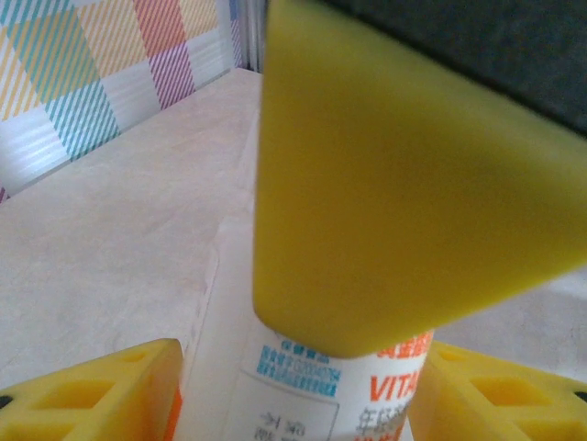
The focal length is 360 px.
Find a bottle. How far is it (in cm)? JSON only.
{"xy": [275, 404], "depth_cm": 5.2}
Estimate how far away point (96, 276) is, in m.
0.359
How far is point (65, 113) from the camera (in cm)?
47.2
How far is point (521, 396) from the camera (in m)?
0.065
